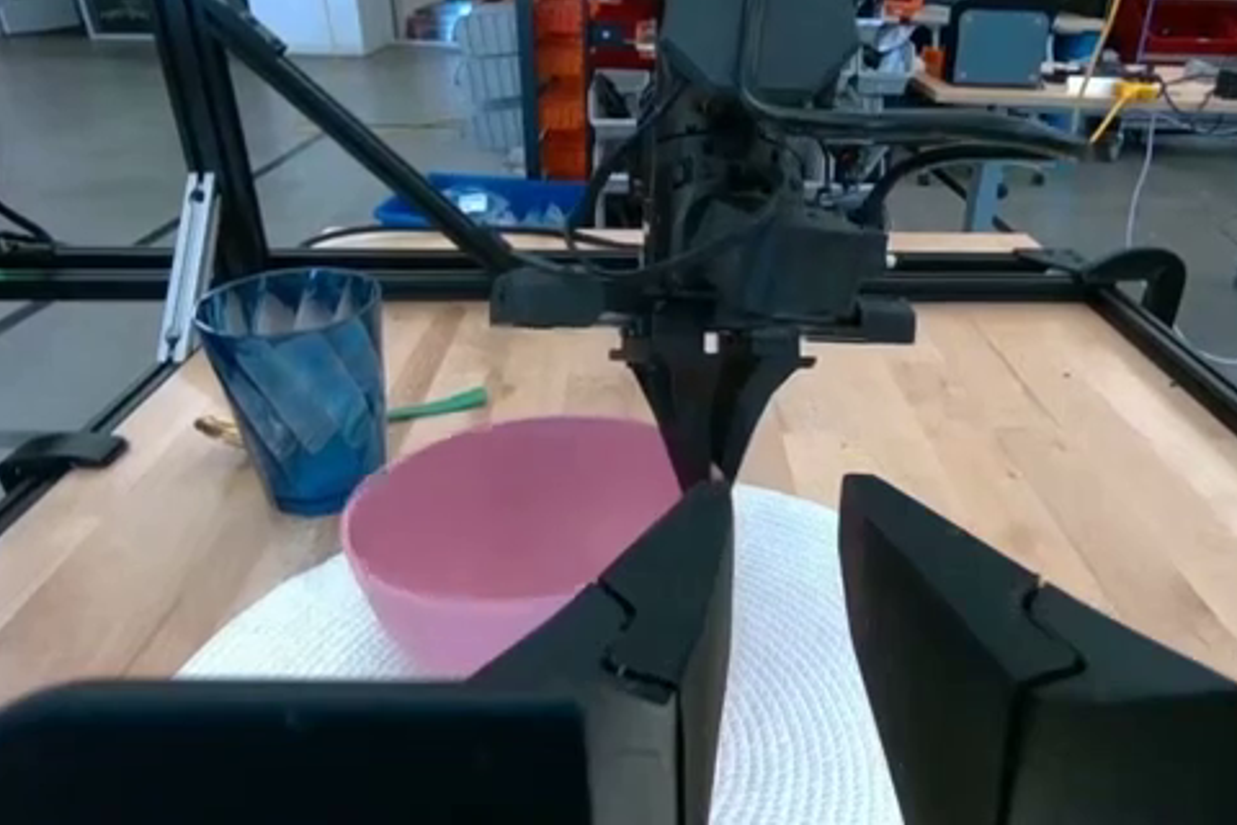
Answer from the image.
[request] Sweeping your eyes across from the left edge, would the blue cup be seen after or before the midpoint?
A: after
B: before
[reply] B
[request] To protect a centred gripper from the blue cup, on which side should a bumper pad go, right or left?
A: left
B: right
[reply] A
